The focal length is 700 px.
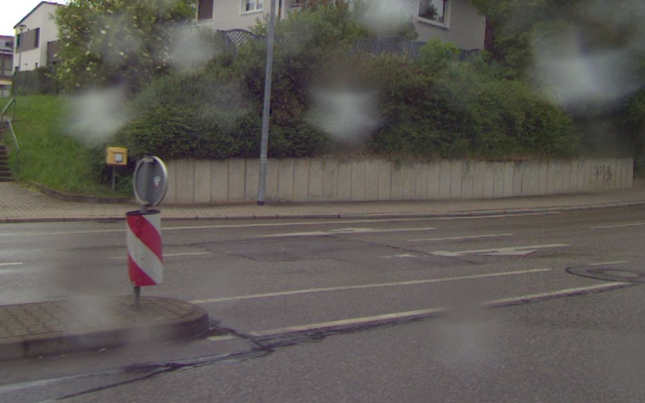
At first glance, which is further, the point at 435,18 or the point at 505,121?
the point at 435,18

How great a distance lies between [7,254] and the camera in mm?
9106

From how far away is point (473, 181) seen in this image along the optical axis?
24.5 m

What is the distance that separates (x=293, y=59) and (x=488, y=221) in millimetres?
7426

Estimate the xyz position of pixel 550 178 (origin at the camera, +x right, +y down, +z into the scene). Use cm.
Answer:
(822, -84, 2711)

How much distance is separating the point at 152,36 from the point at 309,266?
46.3 ft

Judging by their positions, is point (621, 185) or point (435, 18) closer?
point (621, 185)

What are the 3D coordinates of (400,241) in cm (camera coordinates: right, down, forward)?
(126, 63, 1208)

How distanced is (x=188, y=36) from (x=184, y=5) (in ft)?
4.58

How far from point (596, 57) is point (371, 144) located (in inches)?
459

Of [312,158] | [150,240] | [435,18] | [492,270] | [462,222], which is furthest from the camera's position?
[435,18]

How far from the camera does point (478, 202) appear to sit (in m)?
21.5

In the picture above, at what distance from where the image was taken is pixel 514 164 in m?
25.6

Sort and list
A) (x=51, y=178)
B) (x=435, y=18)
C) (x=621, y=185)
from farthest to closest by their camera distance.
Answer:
(x=435, y=18) > (x=621, y=185) > (x=51, y=178)

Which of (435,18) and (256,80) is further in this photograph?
(435,18)

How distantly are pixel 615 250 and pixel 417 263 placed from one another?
404cm

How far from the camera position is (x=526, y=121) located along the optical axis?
85.0 ft

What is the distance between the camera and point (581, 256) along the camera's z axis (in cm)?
1118

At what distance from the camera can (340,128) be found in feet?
69.4

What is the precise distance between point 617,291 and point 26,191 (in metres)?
14.3

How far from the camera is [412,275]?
902 cm

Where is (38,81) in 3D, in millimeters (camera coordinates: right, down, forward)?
(-14015, -5653, 33146)

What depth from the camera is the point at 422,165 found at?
905 inches
